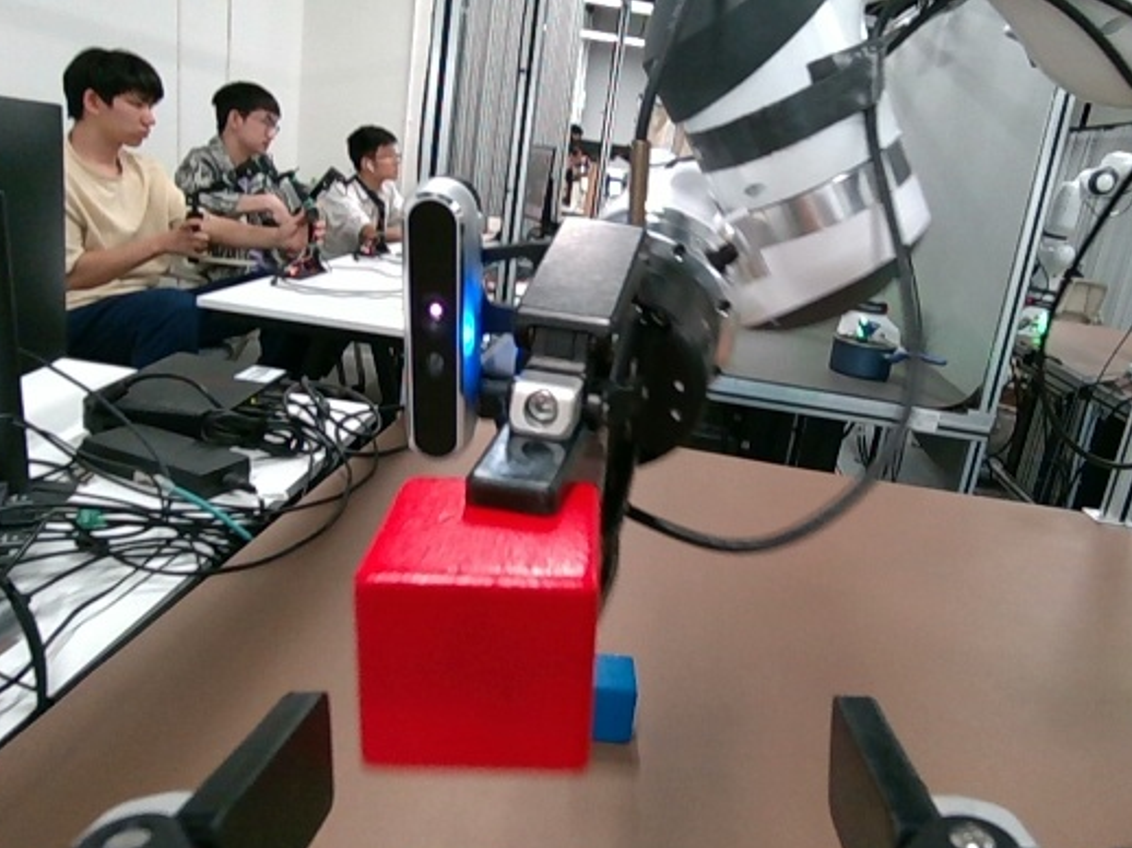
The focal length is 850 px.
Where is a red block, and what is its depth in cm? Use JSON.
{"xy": [473, 595], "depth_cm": 25.1}
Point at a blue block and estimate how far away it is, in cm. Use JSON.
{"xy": [615, 672], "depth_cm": 67.7}
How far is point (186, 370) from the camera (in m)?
1.249
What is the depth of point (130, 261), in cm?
251.6
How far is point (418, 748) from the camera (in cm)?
26.6
